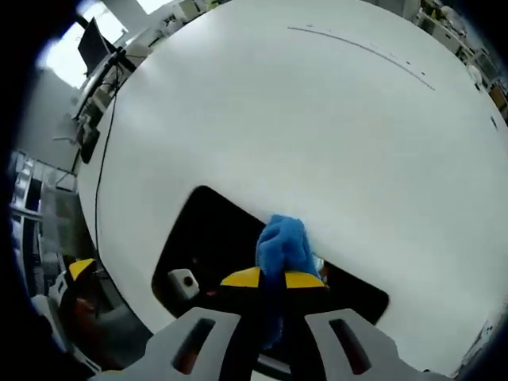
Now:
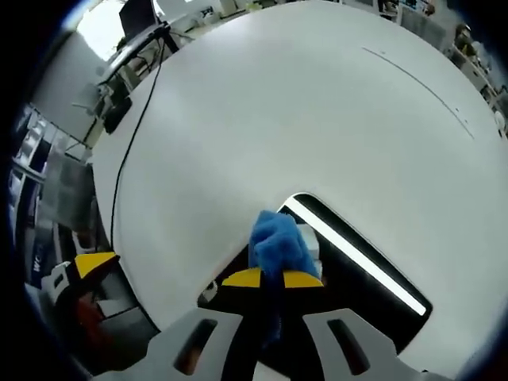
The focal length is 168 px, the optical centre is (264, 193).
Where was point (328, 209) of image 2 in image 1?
[222, 200]
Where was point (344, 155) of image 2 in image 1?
[240, 145]
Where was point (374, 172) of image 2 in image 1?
[273, 154]
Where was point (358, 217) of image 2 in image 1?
[255, 203]
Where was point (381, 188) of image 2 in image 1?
[282, 168]
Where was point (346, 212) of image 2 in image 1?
[241, 200]
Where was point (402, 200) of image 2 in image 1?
[312, 176]
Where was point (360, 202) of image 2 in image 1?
[256, 187]
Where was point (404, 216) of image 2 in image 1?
[317, 194]
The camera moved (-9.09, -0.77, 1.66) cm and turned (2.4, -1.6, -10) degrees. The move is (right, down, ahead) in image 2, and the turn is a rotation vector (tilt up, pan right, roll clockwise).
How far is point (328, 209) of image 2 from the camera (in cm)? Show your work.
Same point in image 1: (222, 200)
Lens distortion: small
Without the rotation = (222, 200) rotated by (-2.4, 1.6, 10) degrees = (226, 200)
Shift in x = 226 − 328 = -102 px
Pixels from centre = 226 − 264 = -38 px
Depth = (focal length × move right − pixels from centre × move ahead) ÷ shift = (168 × (-9.09) − (-38) × 1.66) ÷ (-102) = (-1527.12 − (-63.08)) ÷ (-102) = -1464.04 ÷ (-102) = 14.4 cm
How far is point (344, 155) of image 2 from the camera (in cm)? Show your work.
Same point in image 1: (240, 145)
Lens distortion: too large to triangulate
Depth ≈ 15.0 cm
